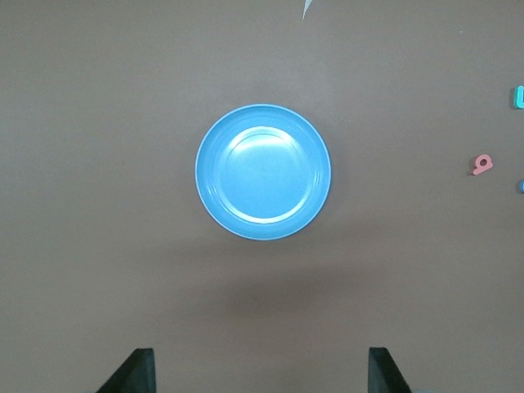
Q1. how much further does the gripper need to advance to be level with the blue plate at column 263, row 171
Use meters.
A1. 0.388 m.

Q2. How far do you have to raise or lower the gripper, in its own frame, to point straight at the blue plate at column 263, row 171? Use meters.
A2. Up 0.098 m.

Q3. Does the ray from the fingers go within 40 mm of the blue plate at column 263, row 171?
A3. No.

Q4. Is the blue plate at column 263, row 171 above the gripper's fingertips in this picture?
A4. Yes.

